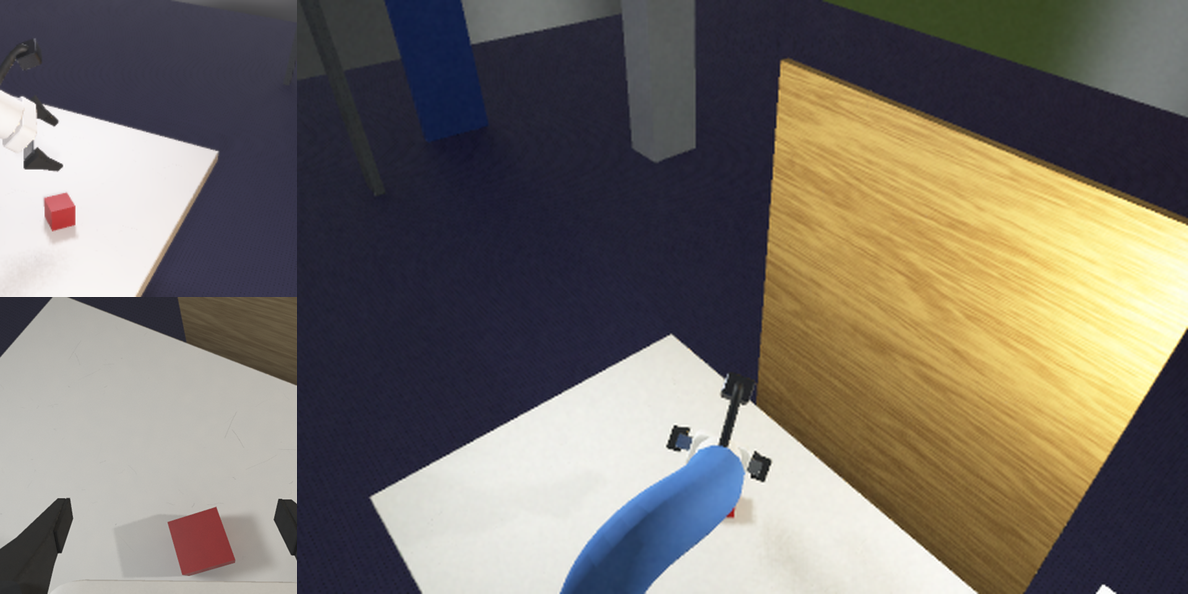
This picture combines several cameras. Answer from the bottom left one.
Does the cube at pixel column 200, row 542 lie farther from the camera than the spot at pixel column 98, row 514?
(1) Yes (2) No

(2) No

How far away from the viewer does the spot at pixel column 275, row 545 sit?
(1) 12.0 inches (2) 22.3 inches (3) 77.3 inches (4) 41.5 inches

(1) 12.0 inches

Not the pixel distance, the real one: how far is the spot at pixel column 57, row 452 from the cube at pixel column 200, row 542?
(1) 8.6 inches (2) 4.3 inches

(1) 8.6 inches

